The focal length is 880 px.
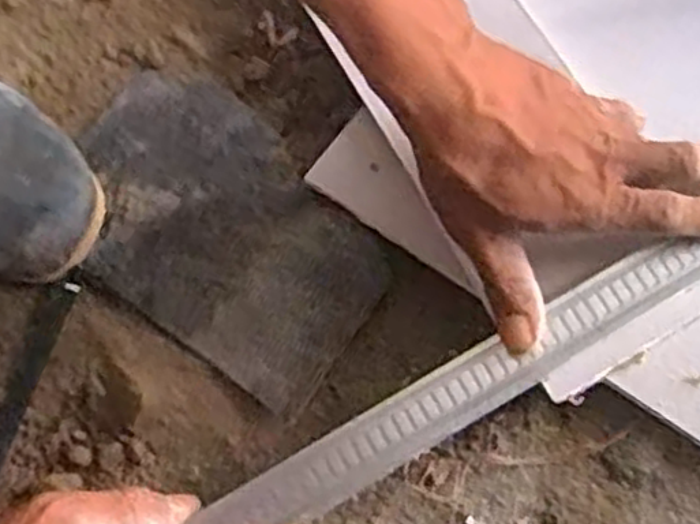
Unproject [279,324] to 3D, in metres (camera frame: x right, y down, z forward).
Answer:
(-0.033, 0.030, 0.451)

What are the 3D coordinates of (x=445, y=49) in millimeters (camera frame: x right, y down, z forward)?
(38, -83, 335)

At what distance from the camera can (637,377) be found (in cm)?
39.6

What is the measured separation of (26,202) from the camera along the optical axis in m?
0.481

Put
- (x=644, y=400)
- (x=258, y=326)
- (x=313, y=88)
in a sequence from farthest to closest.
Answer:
(x=313, y=88), (x=258, y=326), (x=644, y=400)

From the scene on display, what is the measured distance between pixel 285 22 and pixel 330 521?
0.950ft

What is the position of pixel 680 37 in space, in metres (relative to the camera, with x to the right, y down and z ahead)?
(0.178, -0.121, 0.448)

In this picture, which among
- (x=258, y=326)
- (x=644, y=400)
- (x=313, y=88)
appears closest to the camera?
(x=644, y=400)

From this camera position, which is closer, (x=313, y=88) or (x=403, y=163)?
(x=403, y=163)

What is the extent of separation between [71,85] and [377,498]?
306mm

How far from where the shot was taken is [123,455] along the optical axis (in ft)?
1.512

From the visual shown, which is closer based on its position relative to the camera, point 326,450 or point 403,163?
point 326,450

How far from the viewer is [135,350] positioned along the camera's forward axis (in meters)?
0.474

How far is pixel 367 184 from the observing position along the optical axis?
0.461 meters

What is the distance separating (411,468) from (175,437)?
119mm

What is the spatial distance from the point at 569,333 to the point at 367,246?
11.7cm

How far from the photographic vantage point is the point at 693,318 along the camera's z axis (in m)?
0.397

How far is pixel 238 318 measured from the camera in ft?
1.506

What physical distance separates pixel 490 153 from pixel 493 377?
0.105 meters

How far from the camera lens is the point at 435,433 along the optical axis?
1.288ft

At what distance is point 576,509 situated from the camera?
40.1 centimetres

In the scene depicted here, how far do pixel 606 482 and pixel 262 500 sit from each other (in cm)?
15.5

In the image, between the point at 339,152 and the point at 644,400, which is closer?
the point at 644,400
